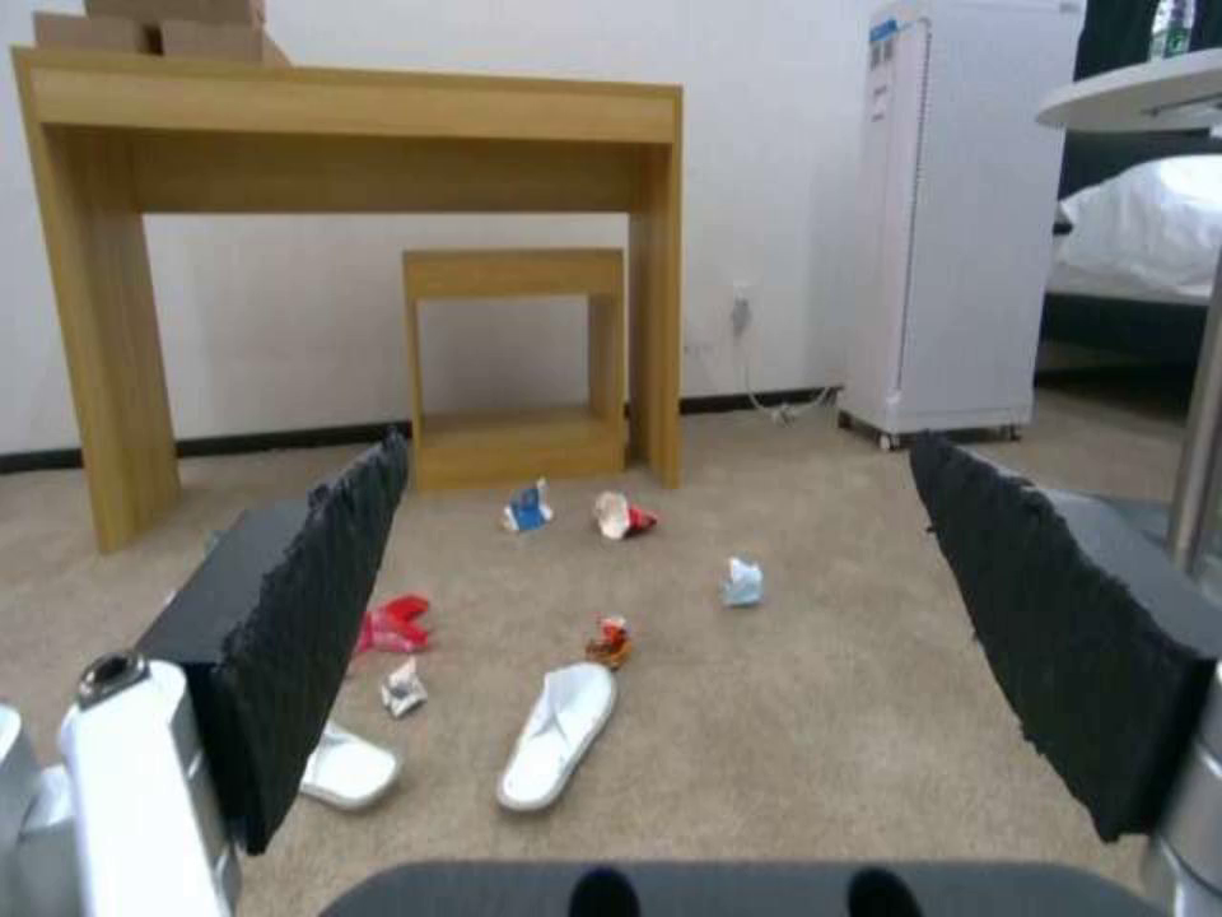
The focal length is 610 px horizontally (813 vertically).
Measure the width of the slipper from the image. 9.2 cm
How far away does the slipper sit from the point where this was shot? 81.9 cm
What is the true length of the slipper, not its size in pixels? 23.0 cm
